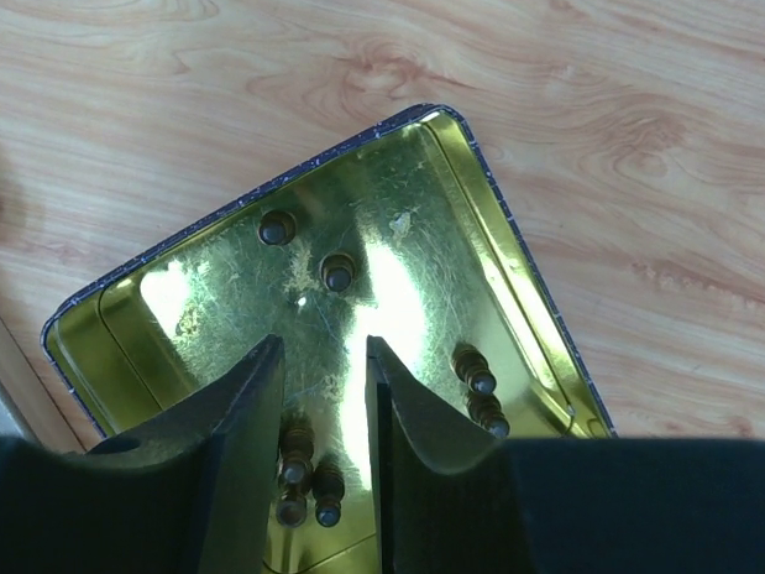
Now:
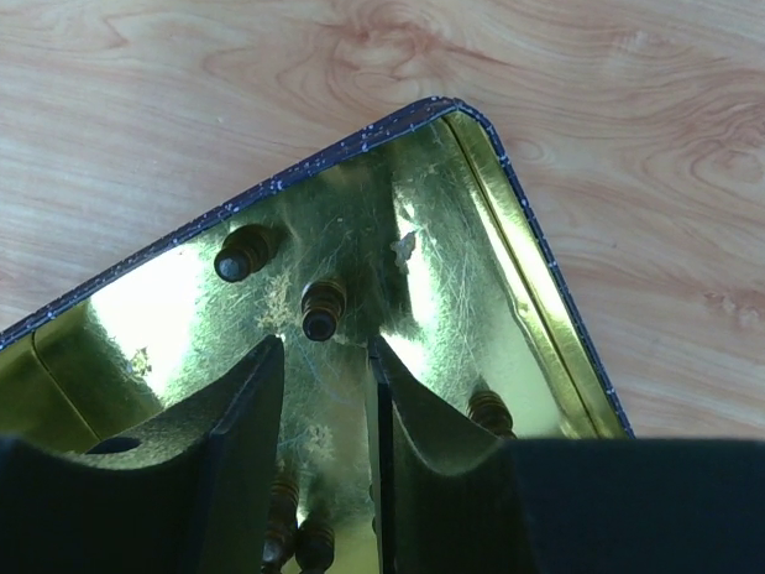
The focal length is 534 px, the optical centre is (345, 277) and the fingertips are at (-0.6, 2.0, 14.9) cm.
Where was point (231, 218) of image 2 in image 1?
[266, 198]
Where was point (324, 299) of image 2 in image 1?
[340, 261]
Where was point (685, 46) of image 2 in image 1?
[602, 76]
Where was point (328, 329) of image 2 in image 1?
[345, 282]
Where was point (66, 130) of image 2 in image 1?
[137, 136]
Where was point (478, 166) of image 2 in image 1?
[454, 163]
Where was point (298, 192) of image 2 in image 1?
[318, 180]
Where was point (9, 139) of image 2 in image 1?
[92, 142]
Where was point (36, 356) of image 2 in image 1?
[99, 317]
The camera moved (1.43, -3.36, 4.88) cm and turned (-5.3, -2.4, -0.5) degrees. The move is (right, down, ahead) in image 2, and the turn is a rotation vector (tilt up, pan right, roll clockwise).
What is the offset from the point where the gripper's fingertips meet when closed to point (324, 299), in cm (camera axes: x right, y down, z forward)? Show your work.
In image 1: (340, 261)
Lens distortion: small
Corrected for the turn = (340, 261) rotated by (5.3, 2.4, 0.5) degrees = (363, 211)
Shift in y = 211 − 299 = -88 px
Pixels from centre = 211 − 277 = -66 px
Depth = (focal length × move down − pixels from centre × move ahead) ÷ shift = (534 × (-3.36) − (-66) × 4.88) ÷ (-88) = (-1794.24 − (-322.08)) ÷ (-88) = -1472.16 ÷ (-88) = 16.7 cm
Right of the camera = (x − centre x) × depth ÷ focal length = (324 − 345) × 16.7 ÷ 534 = -0.7 cm
Down from the camera = (y − centre y) × depth ÷ focal length = (299 − 277) × 16.7 ÷ 534 = 0.7 cm
From the fingertips = (right, down, depth) − fingertips = (-0.7, 0.7, 16.7) − (-0.6, 2.0, 14.9) = (-0.1, -1.3, 1.8) cm
Is that point where the fingertips would close? no
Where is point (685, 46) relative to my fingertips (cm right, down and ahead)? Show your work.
In image 1: (602, 76)
Lens distortion: small
Corrected for the turn = (602, 76) rotated by (5.3, 2.4, 0.5) degrees = (644, 15)
Shift in x = 644 − 685 = -41 px
Pixels from centre = 644 − 345 = 299 px
Depth = (focal length × move right − pixels from centre × move ahead) ÷ shift = (534 × 1.43 − 299 × 4.88) ÷ (-41) = (763.62 − 1459.12) ÷ (-41) = -695.5 ÷ (-41) = 17.0 cm
Right of the camera ≈ 11.0 cm
Down from the camera ≈ -7.5 cm
From the fingertips = (right, down, depth) − fingertips = (11.0, -7.5, 17.0) − (-0.6, 2.0, 14.9) = (11.6, -9.5, 2.1) cm
Is that point where the fingertips would close? no
